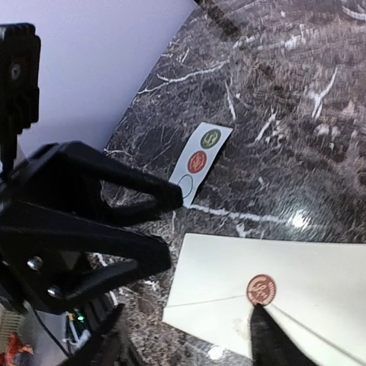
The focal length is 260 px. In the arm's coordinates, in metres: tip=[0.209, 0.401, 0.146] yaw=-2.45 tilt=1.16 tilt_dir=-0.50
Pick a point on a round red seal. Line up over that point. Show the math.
Round red seal: at (261, 289)
Spot straight below the gripper: (298, 315)
Gap right in the picture ≈ -0.033 m
Gap up in the picture ≈ 0.030 m
Picture right, in the arm's axes = (cos(yaw), sin(yaw)) = (cos(-2.45), sin(-2.45)) = (-0.770, -0.638)
Picture up, in the arm's axes = (-sin(yaw), cos(yaw)) = (0.638, -0.770)
Move = gap right × picture right + gap up × picture up = -0.033 × (-0.770, -0.638) + 0.030 × (0.638, -0.770) = (0.045, -0.002) m
Target = tip + move = (0.209, 0.401) + (0.045, -0.002) = (0.254, 0.399) m
Length of the move = √(0.045² + (-0.002)²) = 0.045 m
Lined up to begin with (within 0.02 m)? 0.045 ≥ 0.02, so no
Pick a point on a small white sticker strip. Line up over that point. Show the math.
Small white sticker strip: at (201, 156)
Spot straight below the gripper: (298, 315)
Gap right in the picture ≈ -0.091 m
Gap up in the picture ≈ 0.205 m
Picture right, in the arm's axes = (cos(yaw), sin(yaw)) = (cos(-2.45), sin(-2.45)) = (-0.770, -0.638)
Picture up, in the arm's axes = (-sin(yaw), cos(yaw)) = (0.638, -0.770)
Move = gap right × picture right + gap up × picture up = -0.091 × (-0.770, -0.638) + 0.205 × (0.638, -0.770) = (0.201, -0.100) m
Target = tip + move = (0.209, 0.401) + (0.201, -0.100) = (0.410, 0.301) m
Length of the move = √(0.201² + (-0.100)²) = 0.225 m
Lined up to begin with (within 0.02 m)? 0.225 ≥ 0.02, so no
